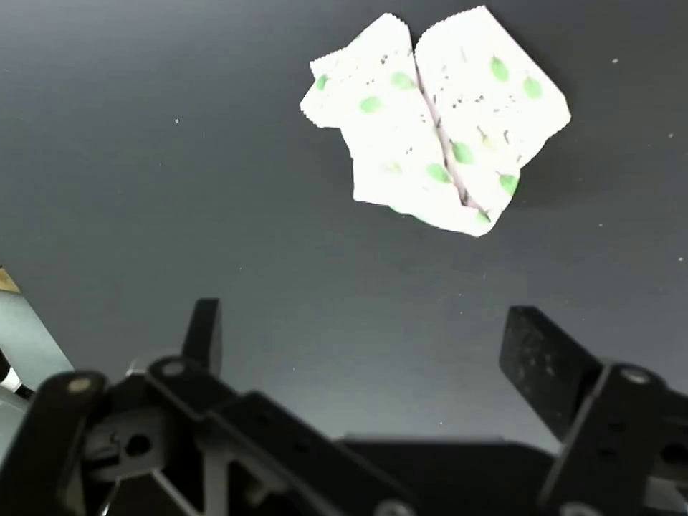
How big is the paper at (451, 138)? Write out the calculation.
True size: about 14.8 cm
Edges: (359, 35), (508, 202)
Size in the image = sqrt((508 - 359)^2 + (202 - 35)^2) = 224 px
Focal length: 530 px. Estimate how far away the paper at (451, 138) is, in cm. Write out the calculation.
Distance = focal length * true size / size in the image = 530 * 14.8 / 224 = 35.0 cm
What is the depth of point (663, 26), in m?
0.30
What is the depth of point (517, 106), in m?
0.34
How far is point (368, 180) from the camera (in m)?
0.40
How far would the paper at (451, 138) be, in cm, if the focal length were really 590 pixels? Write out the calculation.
Distance = focal length * true size / size in the image = 590 * 14.8 / 224 = 39.0 cm
